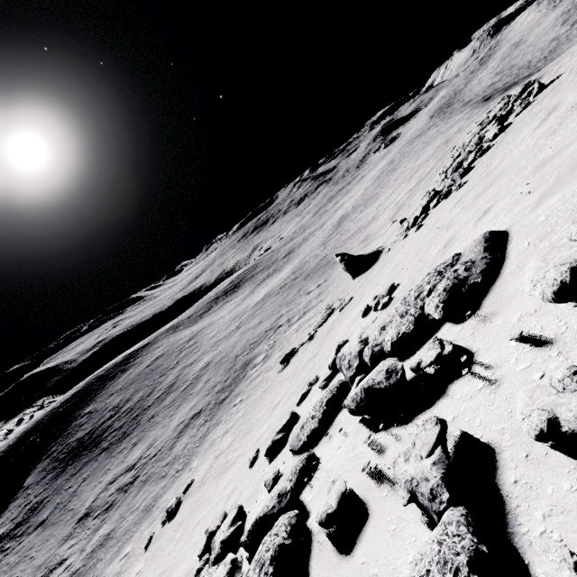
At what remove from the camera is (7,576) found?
71.5 feet

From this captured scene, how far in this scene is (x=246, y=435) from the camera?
12523 millimetres

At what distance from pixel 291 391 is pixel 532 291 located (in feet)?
33.9

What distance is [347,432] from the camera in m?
4.69

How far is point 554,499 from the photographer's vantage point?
62.9 inches

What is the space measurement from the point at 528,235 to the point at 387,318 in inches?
101

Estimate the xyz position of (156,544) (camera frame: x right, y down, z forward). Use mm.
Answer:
(-5383, 10417, 11758)

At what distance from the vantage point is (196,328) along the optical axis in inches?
2041

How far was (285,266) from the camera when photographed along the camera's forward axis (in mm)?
55594

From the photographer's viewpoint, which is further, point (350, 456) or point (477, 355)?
point (350, 456)

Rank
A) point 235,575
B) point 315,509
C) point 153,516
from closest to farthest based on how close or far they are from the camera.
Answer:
point 315,509 < point 235,575 < point 153,516

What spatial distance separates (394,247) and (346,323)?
6.17 metres

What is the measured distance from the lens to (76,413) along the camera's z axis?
150ft

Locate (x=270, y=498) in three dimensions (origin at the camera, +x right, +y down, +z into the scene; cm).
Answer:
(-27, 326, 448)

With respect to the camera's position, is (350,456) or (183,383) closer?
(350,456)

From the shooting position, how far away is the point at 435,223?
11.1 m

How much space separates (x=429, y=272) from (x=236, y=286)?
2545 inches

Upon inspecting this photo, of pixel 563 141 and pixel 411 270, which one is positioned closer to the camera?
pixel 563 141

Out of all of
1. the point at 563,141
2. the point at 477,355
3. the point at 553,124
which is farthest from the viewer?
the point at 553,124

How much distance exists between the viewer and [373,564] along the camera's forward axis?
2373mm

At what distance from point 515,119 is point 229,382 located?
23.5m

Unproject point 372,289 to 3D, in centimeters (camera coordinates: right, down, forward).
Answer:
(368, 6, 1259)

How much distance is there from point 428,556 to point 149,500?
21.1m
